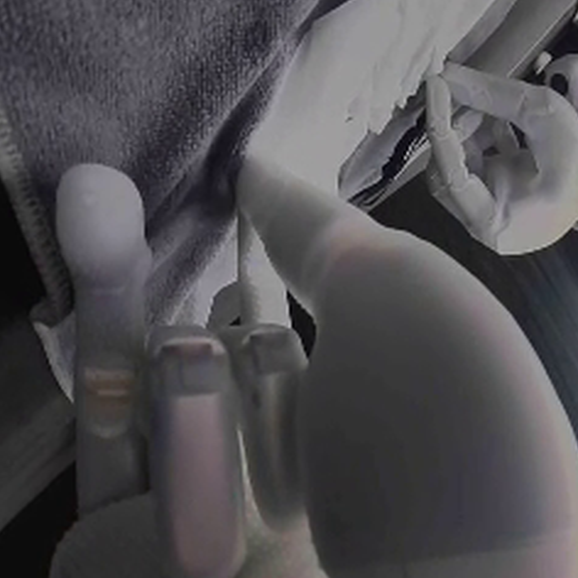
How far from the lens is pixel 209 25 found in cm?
6.6

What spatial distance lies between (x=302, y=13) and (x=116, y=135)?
57 millimetres

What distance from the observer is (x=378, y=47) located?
5.03 inches

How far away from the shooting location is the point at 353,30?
0.335 ft

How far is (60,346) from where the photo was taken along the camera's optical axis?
0.112 meters

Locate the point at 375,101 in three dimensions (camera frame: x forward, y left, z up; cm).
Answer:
(16.6, -4.7, 8.3)

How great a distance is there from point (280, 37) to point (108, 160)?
2.11 inches

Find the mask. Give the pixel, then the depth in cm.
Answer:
(388,40), 13.0 cm

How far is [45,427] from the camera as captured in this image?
169 mm

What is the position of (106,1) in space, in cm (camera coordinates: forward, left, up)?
(4.6, 3.4, 4.1)

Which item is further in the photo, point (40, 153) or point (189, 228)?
point (189, 228)

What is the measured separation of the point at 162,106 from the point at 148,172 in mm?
19

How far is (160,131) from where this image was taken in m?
0.081

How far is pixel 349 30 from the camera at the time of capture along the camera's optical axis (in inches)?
3.97

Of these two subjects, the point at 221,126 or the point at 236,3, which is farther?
the point at 221,126

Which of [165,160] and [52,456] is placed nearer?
[165,160]

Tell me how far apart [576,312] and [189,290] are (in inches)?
94.49

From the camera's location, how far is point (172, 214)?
12.0 centimetres
